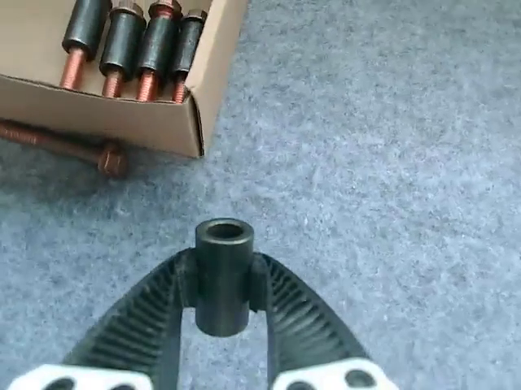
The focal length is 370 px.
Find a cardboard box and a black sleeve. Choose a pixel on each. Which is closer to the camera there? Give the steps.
Cardboard box: pixel (106, 123), depth ~ 17.0 cm
Black sleeve: pixel (221, 280), depth ~ 11.5 cm
Comparison: 11.5 < 17.0
Closer: black sleeve
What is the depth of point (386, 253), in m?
0.191
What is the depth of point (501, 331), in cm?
18.2
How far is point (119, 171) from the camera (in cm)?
19.1
